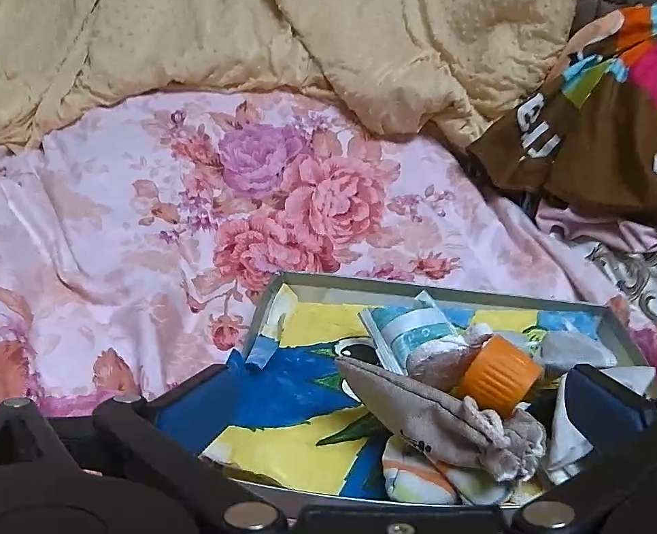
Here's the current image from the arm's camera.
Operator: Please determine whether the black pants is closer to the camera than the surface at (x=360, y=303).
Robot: I'd need a view that shows the black pants, and this one doesn't.
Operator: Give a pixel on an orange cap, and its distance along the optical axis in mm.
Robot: (x=498, y=377), 303 millimeters
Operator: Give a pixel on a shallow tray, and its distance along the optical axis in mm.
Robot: (x=297, y=282), 506 millimeters
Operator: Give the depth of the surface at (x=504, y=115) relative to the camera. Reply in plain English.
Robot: Seen from the camera, the surface at (x=504, y=115) lies at a depth of 685 millimeters.
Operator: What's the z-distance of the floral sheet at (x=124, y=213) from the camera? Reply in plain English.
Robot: The scene depth at the floral sheet at (x=124, y=213) is 563 millimeters.
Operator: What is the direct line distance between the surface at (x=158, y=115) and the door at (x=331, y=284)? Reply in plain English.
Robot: There isn't a door in this view.
